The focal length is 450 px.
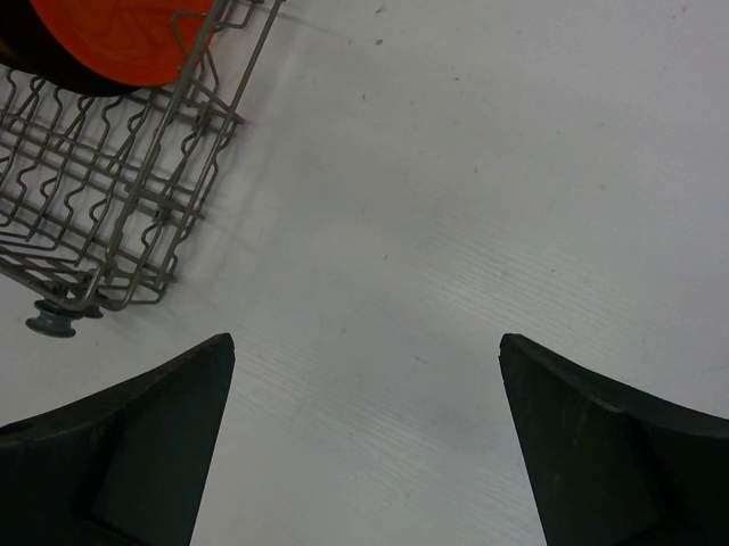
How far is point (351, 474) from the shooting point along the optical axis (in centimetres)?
33.1

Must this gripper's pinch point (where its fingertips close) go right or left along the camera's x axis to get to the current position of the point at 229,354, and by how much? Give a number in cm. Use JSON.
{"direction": "left", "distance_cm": 4.4}

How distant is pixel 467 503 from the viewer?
31.3cm

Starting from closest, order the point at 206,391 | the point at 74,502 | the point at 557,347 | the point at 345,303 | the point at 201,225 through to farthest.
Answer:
the point at 74,502
the point at 206,391
the point at 557,347
the point at 345,303
the point at 201,225

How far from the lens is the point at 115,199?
387 mm

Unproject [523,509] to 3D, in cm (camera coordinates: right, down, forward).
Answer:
(10.5, 16.0, 30.5)

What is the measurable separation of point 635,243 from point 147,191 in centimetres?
38.0

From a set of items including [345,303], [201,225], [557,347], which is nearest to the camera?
[557,347]

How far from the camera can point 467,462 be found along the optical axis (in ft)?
1.03

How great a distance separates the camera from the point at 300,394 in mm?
344

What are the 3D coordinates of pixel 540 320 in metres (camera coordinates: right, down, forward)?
(0.120, 0.031, 0.314)

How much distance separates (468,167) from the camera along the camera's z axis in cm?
33.3

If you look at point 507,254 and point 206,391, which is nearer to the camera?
point 206,391

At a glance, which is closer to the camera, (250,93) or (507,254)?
(507,254)

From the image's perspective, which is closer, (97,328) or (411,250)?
(411,250)

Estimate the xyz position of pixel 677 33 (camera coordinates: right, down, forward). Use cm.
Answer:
(21.6, -17.1, 31.2)

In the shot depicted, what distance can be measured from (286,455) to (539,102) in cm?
32.5

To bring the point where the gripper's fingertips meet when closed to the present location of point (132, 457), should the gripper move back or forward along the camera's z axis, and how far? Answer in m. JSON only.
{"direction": "back", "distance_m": 0.062}

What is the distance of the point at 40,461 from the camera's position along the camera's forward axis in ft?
0.20

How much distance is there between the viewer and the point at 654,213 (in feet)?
1.00

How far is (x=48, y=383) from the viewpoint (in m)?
0.39

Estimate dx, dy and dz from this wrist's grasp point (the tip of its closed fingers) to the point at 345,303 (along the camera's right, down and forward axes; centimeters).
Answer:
(-1.7, -0.3, 19.4)

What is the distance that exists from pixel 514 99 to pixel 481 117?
0.03m

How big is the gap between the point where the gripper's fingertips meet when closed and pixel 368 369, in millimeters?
192

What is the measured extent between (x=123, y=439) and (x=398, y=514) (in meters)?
0.28

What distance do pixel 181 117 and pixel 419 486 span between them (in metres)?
0.35

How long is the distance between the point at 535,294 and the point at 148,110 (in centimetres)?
35.2
